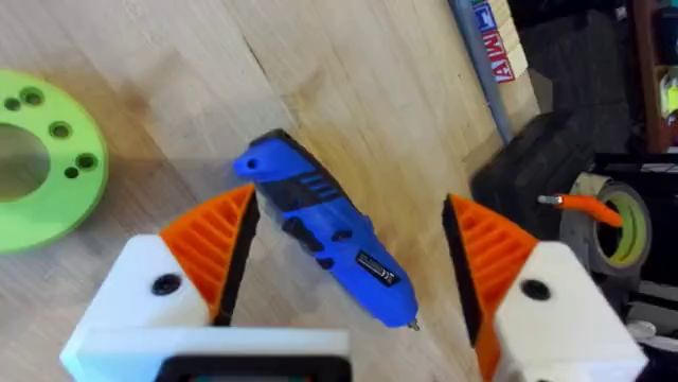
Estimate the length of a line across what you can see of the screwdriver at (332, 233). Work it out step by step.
Physical span ≈ 4.7 cm
Opposite edges: (310, 253), (358, 211)
Span in the image = √((358 − 310)² + (253 − 211)²) = 64 px
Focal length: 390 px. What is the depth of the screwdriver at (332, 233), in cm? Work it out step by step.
Distance from the camera = focal length × physical span ÷ span in the image = 390 × 4.7 ÷ 64 = 28.6 cm
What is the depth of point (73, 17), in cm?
21.2
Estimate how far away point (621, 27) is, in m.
2.84
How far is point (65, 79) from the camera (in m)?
0.21
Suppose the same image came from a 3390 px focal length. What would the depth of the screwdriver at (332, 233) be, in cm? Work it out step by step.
Distance from the camera = focal length × physical span ÷ span in the image = 3390 × 4.7 ÷ 64 = 249.0 cm
